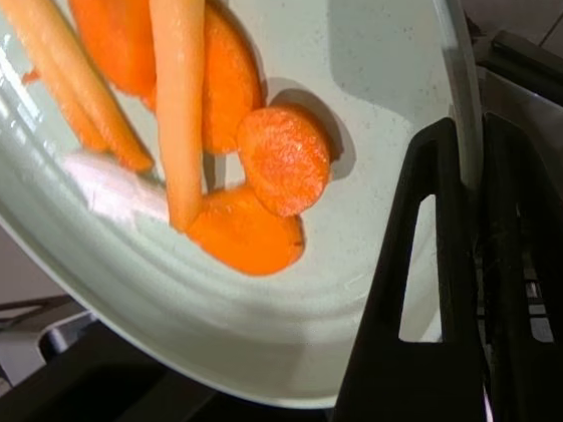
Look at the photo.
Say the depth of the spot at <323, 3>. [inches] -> 5 inches
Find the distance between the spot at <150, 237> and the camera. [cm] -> 22 centimeters
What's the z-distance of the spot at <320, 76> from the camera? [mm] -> 148 millimeters
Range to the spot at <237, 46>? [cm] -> 16 centimeters
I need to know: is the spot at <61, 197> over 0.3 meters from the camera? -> no
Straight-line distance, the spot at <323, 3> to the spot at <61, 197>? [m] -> 0.12 meters
